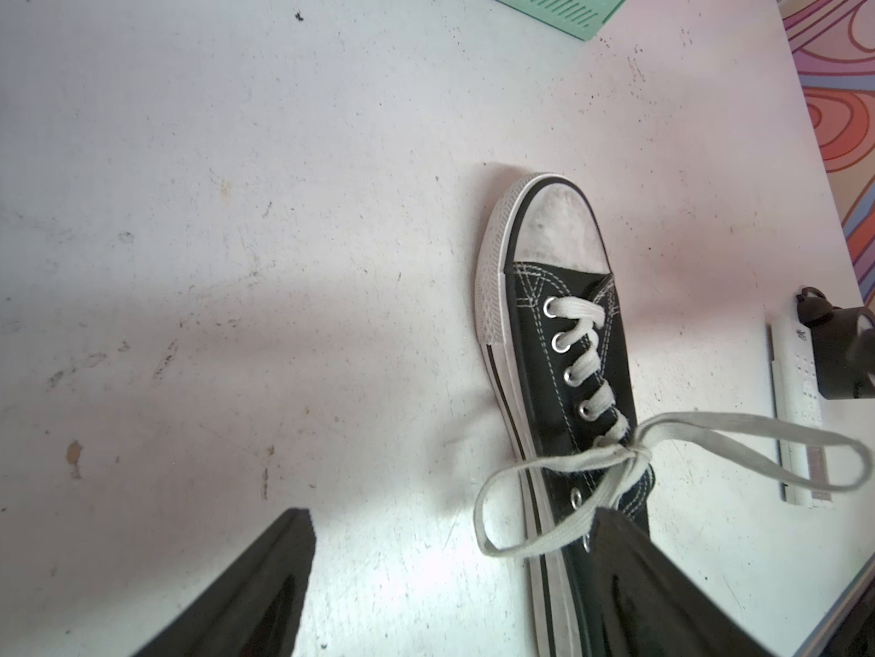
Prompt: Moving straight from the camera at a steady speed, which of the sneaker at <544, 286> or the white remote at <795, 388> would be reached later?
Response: the white remote

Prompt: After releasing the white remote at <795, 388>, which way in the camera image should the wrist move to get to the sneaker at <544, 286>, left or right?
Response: left

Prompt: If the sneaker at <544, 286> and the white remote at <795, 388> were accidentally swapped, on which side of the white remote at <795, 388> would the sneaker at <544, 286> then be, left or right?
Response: right

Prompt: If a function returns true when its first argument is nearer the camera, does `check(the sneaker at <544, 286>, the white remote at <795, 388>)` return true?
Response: yes

